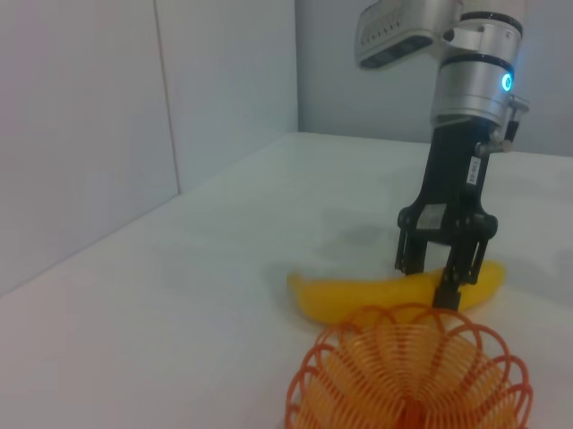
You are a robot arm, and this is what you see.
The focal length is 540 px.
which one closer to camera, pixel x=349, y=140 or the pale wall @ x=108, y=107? the pale wall @ x=108, y=107
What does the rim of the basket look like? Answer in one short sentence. The rim is made of overlapping open loops.
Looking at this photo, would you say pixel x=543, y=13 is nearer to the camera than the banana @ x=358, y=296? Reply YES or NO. NO
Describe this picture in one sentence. A robot arm with a black gripper reaches down to a yellow banana on a white surface, with an orange basket in the foreground.
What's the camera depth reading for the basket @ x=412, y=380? roughly 35.4 cm
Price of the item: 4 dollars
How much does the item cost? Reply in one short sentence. The item costs 4 dollars.
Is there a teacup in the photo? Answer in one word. No
